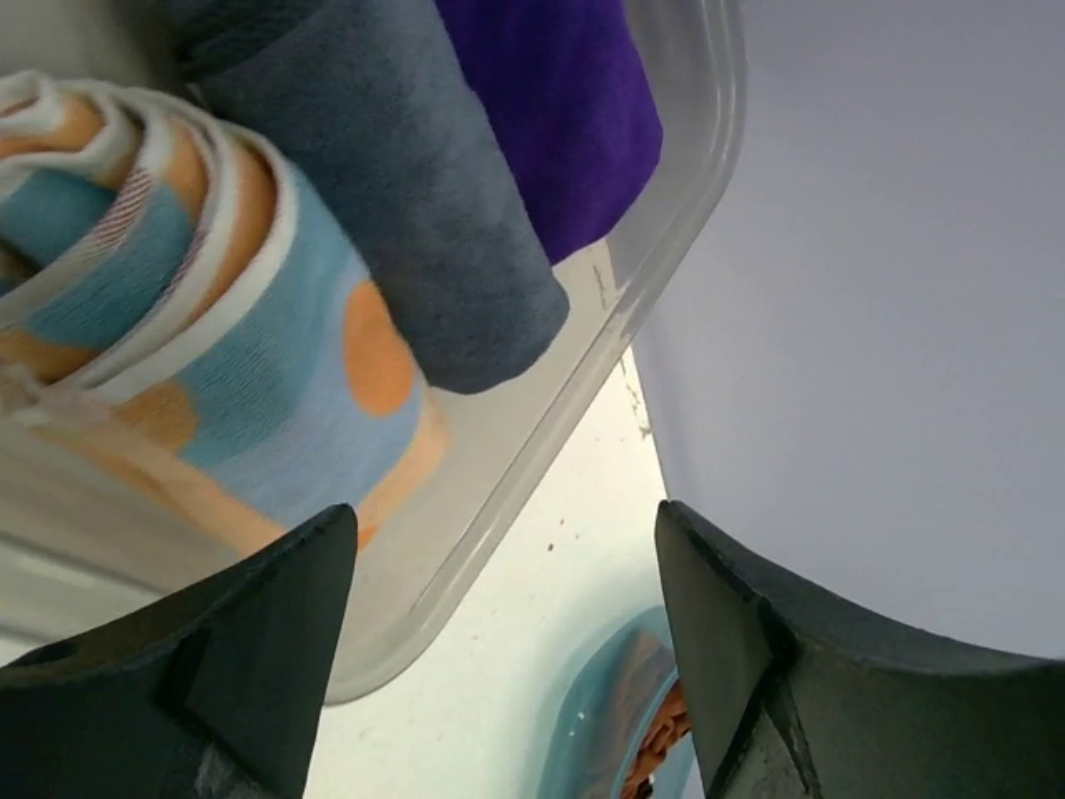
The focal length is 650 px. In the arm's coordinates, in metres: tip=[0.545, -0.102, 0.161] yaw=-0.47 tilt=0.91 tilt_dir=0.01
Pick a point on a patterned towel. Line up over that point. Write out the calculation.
Patterned towel: at (260, 398)
Where the gripper would land: (327, 413)
Gap right in the image ≈ -0.018 m
Gap up in the image ≈ 0.012 m
Image right, in the arm's axes = (cos(yaw), sin(yaw)) = (cos(-0.47), sin(-0.47)) = (0.892, -0.453)
Image up, in the arm's axes = (-sin(yaw), cos(yaw)) = (0.453, 0.892)
Move = gap right · image right + gap up · image up = -0.018 · (0.892, -0.453) + 0.012 · (0.453, 0.892) = (-0.011, 0.019) m
Goal = tip + move = (0.545, -0.102) + (-0.011, 0.019) = (0.534, -0.083) m
Distance to move = √((-0.011)² + 0.019²) = 0.022 m
Lined up before the move (within 0.02 m)? 0.022 ≥ 0.02, so no
